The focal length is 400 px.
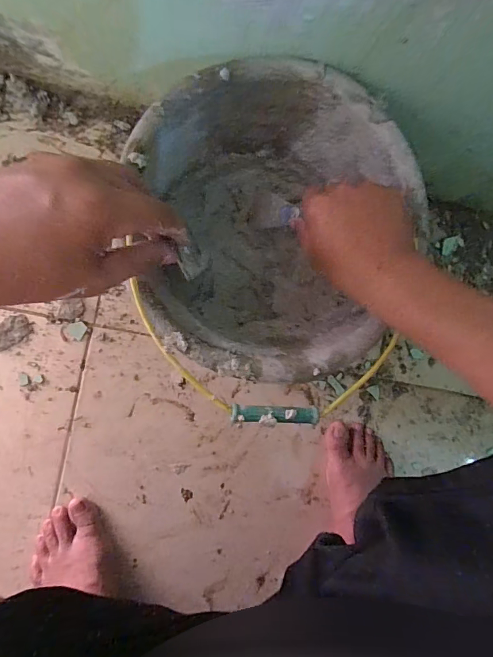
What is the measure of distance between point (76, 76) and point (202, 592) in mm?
670

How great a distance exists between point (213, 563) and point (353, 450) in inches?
9.52

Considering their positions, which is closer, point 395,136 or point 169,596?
point 395,136

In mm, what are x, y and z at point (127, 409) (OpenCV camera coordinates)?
(-155, 105, 522)

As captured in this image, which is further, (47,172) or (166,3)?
(166,3)

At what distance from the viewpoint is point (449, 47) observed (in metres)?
0.32

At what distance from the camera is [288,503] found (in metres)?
0.55

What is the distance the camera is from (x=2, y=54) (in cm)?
45.5

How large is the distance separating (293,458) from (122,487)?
0.23 meters

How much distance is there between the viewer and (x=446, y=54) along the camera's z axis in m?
0.33

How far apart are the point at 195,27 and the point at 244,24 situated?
4.5cm

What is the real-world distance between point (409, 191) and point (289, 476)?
388mm

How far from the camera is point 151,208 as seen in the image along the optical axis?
0.822 ft

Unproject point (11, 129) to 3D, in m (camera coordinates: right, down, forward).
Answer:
(-0.296, -0.251, 0.505)

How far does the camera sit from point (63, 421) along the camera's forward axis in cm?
51.3

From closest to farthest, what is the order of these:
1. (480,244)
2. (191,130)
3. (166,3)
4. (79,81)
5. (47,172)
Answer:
(47,172) → (166,3) → (191,130) → (79,81) → (480,244)

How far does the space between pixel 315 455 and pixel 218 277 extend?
0.923ft

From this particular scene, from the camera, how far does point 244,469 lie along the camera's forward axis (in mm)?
544

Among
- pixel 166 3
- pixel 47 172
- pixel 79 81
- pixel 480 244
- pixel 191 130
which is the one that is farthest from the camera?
pixel 480 244

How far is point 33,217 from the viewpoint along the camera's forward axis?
0.647 ft

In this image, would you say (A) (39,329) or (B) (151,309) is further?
(A) (39,329)

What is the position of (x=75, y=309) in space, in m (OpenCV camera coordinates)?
(-0.218, -0.024, 0.510)

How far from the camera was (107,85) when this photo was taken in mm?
473
